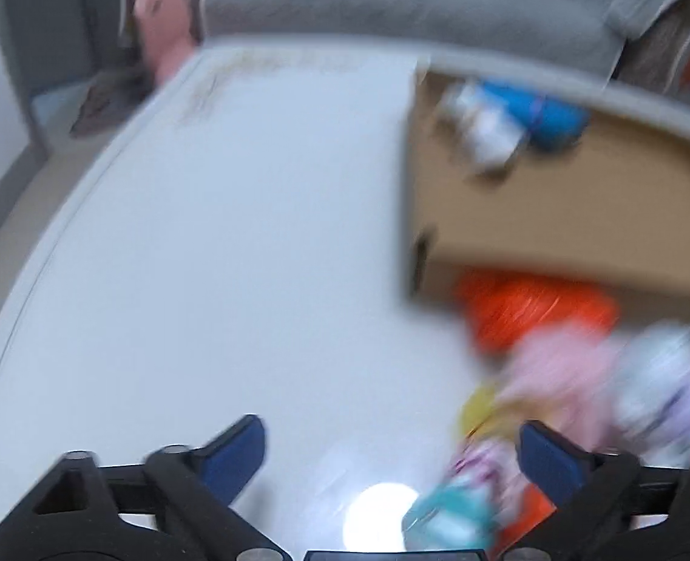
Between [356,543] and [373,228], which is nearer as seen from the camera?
[356,543]

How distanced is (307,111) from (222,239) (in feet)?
0.529

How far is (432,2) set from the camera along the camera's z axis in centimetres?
98.0

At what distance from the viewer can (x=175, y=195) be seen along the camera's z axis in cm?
30.3

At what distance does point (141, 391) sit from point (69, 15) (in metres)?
2.070

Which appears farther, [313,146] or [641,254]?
[313,146]

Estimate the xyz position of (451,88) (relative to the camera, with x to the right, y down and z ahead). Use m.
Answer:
(0.086, -0.165, 0.361)

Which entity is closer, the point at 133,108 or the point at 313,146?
the point at 313,146

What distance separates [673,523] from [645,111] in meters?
0.534

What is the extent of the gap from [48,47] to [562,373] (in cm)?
229.7

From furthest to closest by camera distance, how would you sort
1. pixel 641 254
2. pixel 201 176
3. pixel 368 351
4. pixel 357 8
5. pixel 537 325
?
pixel 357 8 → pixel 201 176 → pixel 641 254 → pixel 368 351 → pixel 537 325

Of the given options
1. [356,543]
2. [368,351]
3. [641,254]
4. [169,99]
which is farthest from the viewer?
[169,99]

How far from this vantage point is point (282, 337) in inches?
8.95

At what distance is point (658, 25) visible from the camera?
0.872 m

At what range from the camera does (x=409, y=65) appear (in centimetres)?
44.5

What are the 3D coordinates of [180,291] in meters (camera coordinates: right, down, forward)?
(-0.093, 0.005, 0.248)

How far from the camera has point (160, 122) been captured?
14.71 inches

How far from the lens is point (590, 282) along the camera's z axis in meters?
0.209

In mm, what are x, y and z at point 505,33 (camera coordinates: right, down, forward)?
(379, -634, 989)

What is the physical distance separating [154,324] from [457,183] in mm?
209

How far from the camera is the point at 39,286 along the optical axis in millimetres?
254

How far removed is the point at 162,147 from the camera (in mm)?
347

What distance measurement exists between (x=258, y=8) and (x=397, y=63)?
81.9 cm
